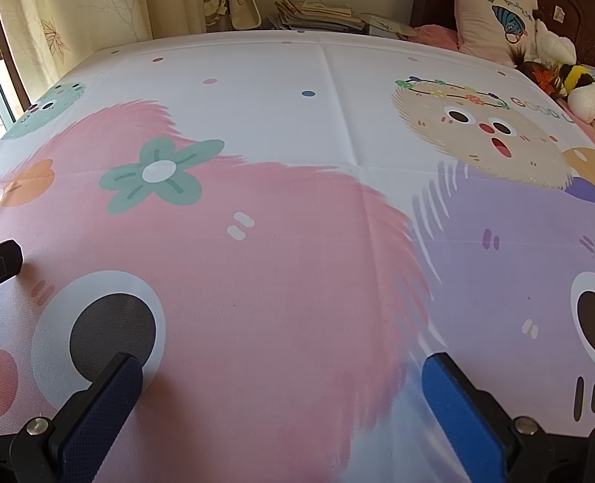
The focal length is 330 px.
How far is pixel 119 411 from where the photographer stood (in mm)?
83

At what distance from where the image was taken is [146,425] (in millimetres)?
97

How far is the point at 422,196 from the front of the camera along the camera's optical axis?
177mm

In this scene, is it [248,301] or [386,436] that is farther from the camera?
[248,301]

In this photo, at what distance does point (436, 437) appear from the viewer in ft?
0.32

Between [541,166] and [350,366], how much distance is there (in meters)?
0.24

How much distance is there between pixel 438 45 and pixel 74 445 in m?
1.07

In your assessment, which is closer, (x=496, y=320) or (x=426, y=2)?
(x=496, y=320)

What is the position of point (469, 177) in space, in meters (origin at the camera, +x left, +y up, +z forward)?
(-0.113, 0.044, 0.193)

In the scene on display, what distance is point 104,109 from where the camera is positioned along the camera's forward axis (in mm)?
236

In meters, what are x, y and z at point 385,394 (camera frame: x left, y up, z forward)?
(-0.033, -0.056, 0.109)

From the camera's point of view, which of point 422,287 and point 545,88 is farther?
point 545,88

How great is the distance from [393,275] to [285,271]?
0.05 m

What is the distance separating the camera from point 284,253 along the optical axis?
5.81 inches

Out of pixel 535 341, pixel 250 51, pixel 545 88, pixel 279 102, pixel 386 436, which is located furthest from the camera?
pixel 545 88

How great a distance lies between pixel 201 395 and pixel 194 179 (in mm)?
118

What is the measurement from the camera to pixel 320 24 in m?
0.78

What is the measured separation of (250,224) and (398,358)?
9.0cm

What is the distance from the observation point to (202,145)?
0.20 meters

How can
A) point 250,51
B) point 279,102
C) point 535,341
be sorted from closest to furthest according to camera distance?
1. point 535,341
2. point 279,102
3. point 250,51

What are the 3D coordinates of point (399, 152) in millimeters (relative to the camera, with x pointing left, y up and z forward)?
(-66, 59, 203)

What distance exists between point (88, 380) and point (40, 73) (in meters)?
0.41

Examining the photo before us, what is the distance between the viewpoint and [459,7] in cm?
73.4
